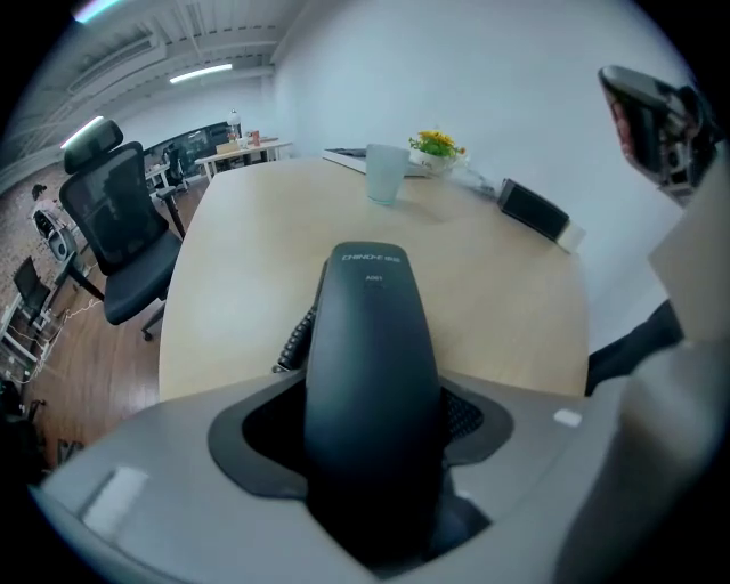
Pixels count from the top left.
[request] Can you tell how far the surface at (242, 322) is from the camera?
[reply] Maybe 11.9 cm.
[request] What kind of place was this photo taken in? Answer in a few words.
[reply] An office
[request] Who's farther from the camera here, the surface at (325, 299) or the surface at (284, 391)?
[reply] The surface at (325, 299) sits farther back.
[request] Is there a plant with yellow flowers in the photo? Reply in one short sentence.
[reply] Yes, there is a plant with yellow flowers.
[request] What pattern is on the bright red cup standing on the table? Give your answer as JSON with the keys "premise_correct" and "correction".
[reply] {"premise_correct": false, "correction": "The cup on the table is not bright red; it is a pale, translucent blue-green."}
